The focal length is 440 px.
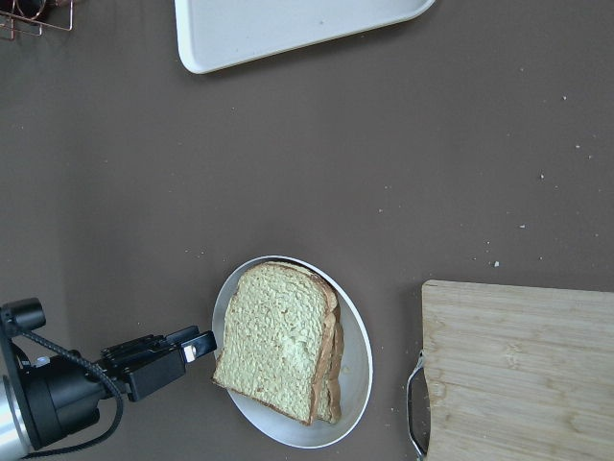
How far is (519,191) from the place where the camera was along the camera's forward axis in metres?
0.346

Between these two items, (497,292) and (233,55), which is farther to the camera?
(233,55)

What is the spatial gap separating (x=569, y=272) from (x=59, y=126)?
70.8cm

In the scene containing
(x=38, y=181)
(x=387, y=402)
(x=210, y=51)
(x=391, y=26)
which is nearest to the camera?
(x=391, y=26)

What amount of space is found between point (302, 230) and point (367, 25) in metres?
0.203

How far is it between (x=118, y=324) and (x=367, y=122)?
0.477 meters

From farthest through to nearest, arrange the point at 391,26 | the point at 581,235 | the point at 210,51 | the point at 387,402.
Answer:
the point at 210,51, the point at 387,402, the point at 391,26, the point at 581,235

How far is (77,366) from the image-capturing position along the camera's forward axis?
389mm

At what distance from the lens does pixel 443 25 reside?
364mm

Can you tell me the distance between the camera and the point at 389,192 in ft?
1.326

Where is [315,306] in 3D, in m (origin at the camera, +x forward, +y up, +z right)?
(0.413, -0.072, 0.006)

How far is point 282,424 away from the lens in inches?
18.95

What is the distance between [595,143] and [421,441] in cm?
28.6

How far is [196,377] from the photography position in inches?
22.54

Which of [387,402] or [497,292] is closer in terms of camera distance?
[497,292]

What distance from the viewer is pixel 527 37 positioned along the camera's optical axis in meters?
0.332

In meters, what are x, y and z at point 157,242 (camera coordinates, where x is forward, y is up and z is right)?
(0.587, -0.018, -0.199)

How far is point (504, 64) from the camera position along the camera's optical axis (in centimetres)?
34.3

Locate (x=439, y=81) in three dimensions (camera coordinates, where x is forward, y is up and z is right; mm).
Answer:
(370, 123, 110)

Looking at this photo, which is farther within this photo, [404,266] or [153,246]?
[153,246]

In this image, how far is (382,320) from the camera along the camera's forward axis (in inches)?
16.51

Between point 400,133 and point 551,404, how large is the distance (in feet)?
0.802

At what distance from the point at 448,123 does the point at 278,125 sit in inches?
6.92
